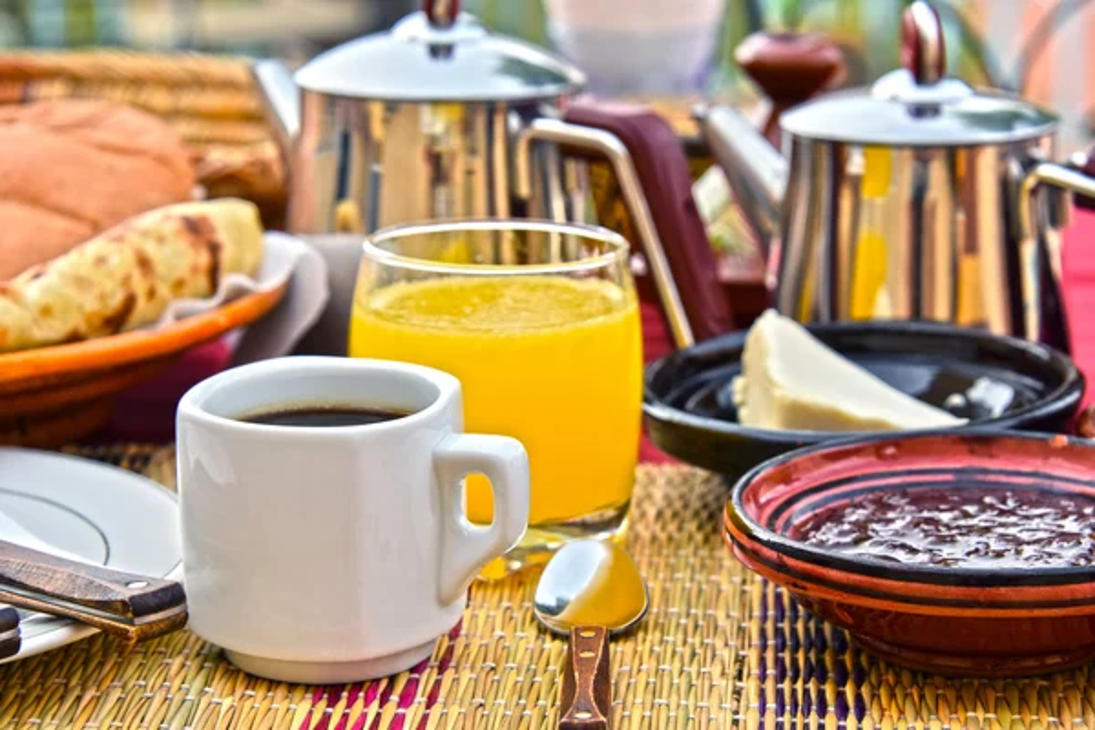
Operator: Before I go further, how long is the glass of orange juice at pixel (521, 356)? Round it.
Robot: 10 cm
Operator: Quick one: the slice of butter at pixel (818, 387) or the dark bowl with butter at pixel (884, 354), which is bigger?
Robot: the dark bowl with butter
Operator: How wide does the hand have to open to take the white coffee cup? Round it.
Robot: 9 cm
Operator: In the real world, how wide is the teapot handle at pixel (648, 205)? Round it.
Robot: 5 cm
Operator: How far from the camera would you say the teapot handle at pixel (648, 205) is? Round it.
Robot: 76 cm
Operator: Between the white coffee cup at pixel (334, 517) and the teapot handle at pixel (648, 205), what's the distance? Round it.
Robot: 23 cm
